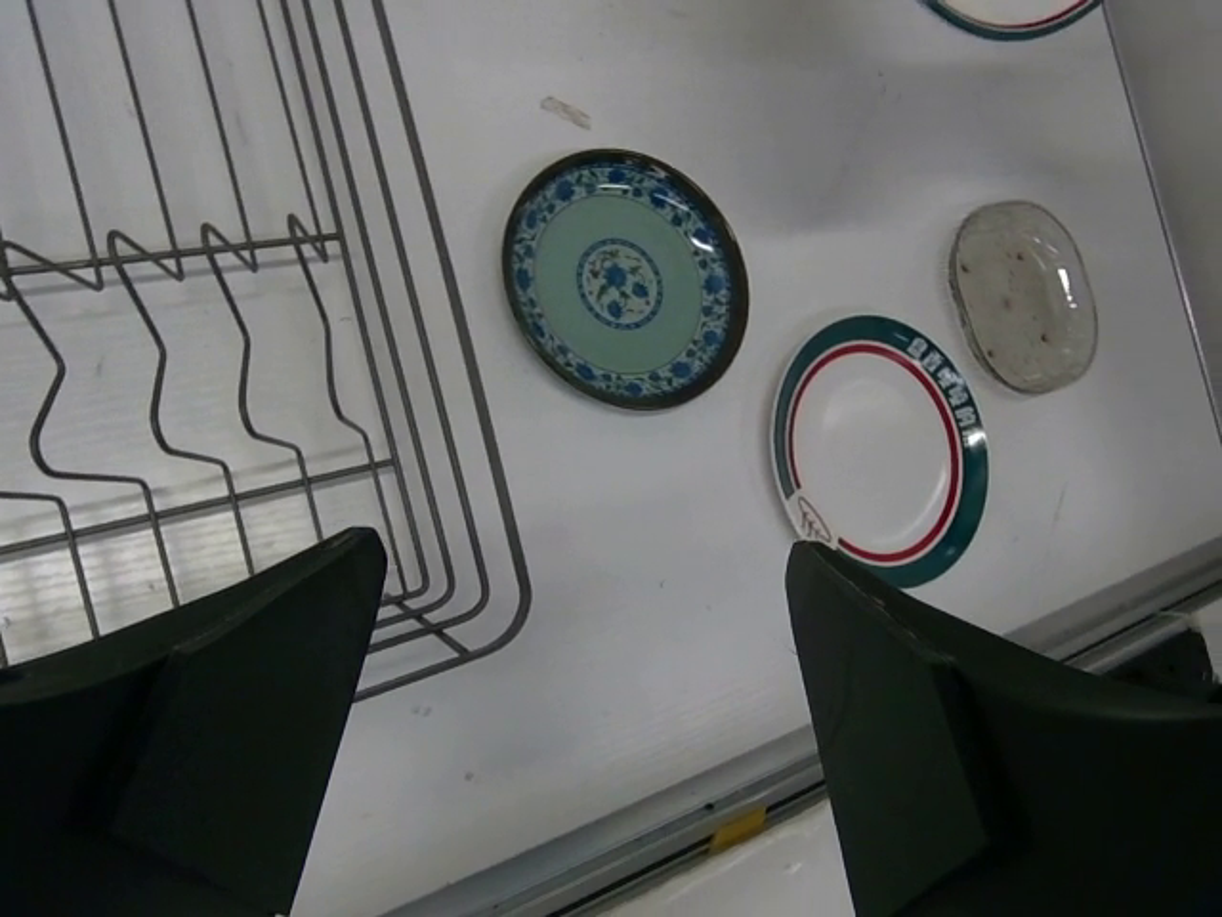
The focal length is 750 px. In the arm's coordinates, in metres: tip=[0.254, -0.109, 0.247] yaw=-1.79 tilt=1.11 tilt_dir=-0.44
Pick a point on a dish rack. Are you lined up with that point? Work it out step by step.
Dish rack: pixel (243, 390)
Where the gripper would land if lowered vertically: (402, 578)
Error right in the picture: about -0.077 m
Error up in the picture: about 0.084 m
Picture right, in the arm's axes = (cos(yaw), sin(yaw)) = (cos(-1.79), sin(-1.79)) = (-0.217, -0.976)
Picture up, in the arm's axes = (-sin(yaw), cos(yaw)) = (0.976, -0.217)
Move = error right * picture right + error up * picture up = -0.077 * (-0.217, -0.976) + 0.084 * (0.976, -0.217) = (0.099, 0.057) m
New position = tip + move = (0.254, -0.109) + (0.099, 0.057) = (0.353, -0.052) m
Length of the move = sqrt(0.099^2 + 0.057^2) = 0.114 m
Lined up (within 0.02 m)? 0.114 >= 0.02, so no
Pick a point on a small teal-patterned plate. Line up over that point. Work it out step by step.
Small teal-patterned plate: pixel (625, 272)
Where the gripper would land if lowered vertically: (402, 578)
Error right in the picture: about 0.113 m
Error up in the picture: about 0.176 m
Picture right, in the arm's axes = (cos(yaw), sin(yaw)) = (cos(-1.79), sin(-1.79)) = (-0.217, -0.976)
Picture up, in the arm's axes = (-sin(yaw), cos(yaw)) = (0.976, -0.217)
Move = error right * picture right + error up * picture up = 0.113 * (-0.217, -0.976) + 0.176 * (0.976, -0.217) = (0.147, -0.148) m
New position = tip + move = (0.254, -0.109) + (0.147, -0.148) = (0.401, -0.257) m
Length of the move = sqrt(0.147^2 + (-0.148)^2) = 0.209 m
Lined up to begin with (within 0.02 m)? 0.209 >= 0.02, so no
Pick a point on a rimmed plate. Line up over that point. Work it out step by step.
Rimmed plate: pixel (881, 444)
Where the gripper would land if lowered vertically: (402, 578)
Error right in the picture: about 0.299 m
Error up in the picture: about 0.092 m
Picture right, in the arm's axes = (cos(yaw), sin(yaw)) = (cos(-1.79), sin(-1.79)) = (-0.217, -0.976)
Picture up, in the arm's axes = (-sin(yaw), cos(yaw)) = (0.976, -0.217)
Move = error right * picture right + error up * picture up = 0.299 * (-0.217, -0.976) + 0.092 * (0.976, -0.217) = (0.025, -0.312) m
New position = tip + move = (0.254, -0.109) + (0.025, -0.312) = (0.279, -0.421) m
Length of the move = sqrt(0.025^2 + (-0.312)^2) = 0.313 m
Lined up to begin with (within 0.02 m)? 0.313 >= 0.02, so no
